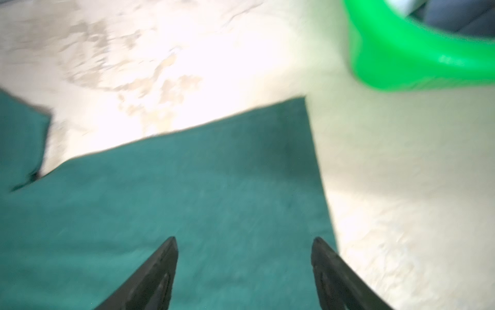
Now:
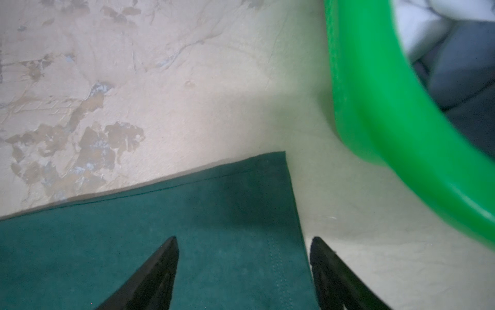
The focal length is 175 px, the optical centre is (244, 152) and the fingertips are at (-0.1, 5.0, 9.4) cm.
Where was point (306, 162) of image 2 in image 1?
[325, 97]
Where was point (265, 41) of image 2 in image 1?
[296, 6]
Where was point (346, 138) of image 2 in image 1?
[359, 71]
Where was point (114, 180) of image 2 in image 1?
[184, 112]
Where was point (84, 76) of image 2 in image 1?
[163, 43]
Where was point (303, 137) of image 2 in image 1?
[324, 78]
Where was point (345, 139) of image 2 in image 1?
[359, 72]
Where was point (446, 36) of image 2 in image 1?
out of view
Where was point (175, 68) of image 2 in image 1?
[227, 32]
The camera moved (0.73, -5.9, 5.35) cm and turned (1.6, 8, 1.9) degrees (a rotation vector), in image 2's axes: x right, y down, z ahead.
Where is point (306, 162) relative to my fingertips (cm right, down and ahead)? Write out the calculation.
Match in image 1: (325, 97)
Lens distortion: small
With the camera's turn undone = (325, 97) rotated by (-1.6, -8, -1.9) degrees = (295, 103)
Shift in y = 103 - 162 = -59 px
Pixels from centre = 103 - 152 = -49 px
Depth = (focal length × move down - pixels from centre × move ahead) / shift = (175 × (-5.9) - (-49) × 5.35) / (-59) = (-1032.5 - (-262.15)) / (-59) = -770.35 / (-59) = 13.1 cm
Right of the camera = (x - centre x) × depth / focal length = (306 - 244) × 13.1 / 175 = 4.6 cm
Down from the camera = (y - centre y) × depth / focal length = (162 - 152) × 13.1 / 175 = 0.7 cm
Offset = (right, down, depth) - fingertips = (4.6, 0.7, 13.1) - (-0.1, 5.0, 9.4) = (4.7, -4.3, 3.7) cm
Is that point where the fingertips would close? no
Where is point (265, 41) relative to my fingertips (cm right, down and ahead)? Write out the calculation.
Match in image 1: (296, 6)
Lens distortion: small, but non-square pixels can throw off triangulation
Depth by eye ≈ 15.5 cm
Right of the camera ≈ 1.9 cm
Down from the camera ≈ -9.2 cm
Offset = (right, down, depth) - fingertips = (1.9, -9.2, 15.5) - (-0.1, 5.0, 9.4) = (2.0, -14.2, 6.1) cm
Is that point where the fingertips would close? no
